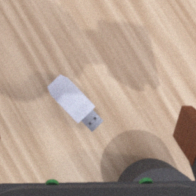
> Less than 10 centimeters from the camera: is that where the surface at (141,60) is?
nope
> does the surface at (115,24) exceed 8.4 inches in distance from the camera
nope
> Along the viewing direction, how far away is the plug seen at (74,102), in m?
approx. 0.152 meters
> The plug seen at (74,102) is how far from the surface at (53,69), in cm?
approx. 3.1 centimeters
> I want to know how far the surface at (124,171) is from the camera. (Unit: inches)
approx. 6.5 inches
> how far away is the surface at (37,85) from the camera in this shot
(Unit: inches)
approx. 6.2 inches
